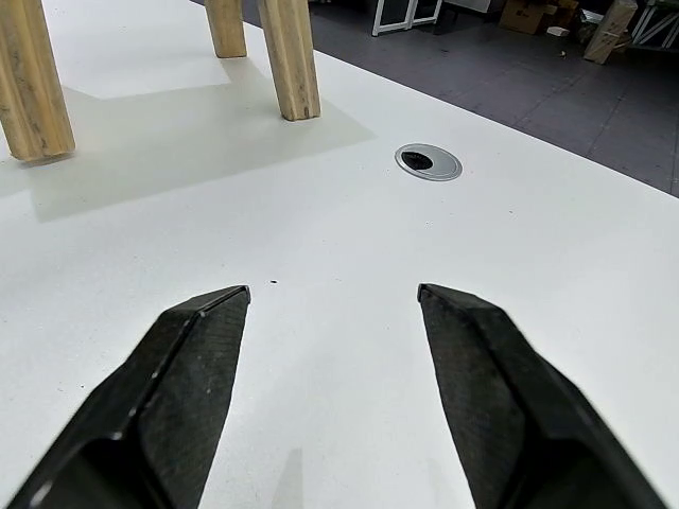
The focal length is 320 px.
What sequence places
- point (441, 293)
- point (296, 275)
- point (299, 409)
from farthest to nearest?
point (296, 275), point (299, 409), point (441, 293)

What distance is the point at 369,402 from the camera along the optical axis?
0.521ft

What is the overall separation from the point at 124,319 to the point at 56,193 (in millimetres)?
131

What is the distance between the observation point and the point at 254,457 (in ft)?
0.452

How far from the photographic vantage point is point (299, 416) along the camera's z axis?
150 millimetres

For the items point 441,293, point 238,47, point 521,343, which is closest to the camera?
point 521,343

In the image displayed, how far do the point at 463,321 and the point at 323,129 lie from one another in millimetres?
313

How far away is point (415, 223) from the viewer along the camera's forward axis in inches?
9.99

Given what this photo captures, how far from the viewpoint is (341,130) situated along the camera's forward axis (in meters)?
0.339

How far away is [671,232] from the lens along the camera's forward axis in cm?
28.6

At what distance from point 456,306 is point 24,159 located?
33.1 centimetres

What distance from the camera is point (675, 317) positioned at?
0.220 m

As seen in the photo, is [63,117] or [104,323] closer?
[104,323]

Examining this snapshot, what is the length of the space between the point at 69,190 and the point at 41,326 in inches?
4.64

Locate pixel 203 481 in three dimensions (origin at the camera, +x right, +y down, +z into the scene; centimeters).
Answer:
(-3.0, 4.6, 7.2)

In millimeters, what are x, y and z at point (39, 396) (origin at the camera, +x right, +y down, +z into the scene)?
(-136, 56, 147)

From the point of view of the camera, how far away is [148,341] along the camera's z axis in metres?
0.064

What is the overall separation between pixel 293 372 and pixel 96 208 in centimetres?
18.5

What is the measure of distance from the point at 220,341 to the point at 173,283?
5.17 inches

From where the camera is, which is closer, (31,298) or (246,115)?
(31,298)

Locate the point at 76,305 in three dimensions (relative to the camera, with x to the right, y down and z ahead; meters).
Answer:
(-0.143, 0.017, 0.177)

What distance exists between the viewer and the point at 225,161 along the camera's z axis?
0.278m

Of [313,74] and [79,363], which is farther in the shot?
[313,74]
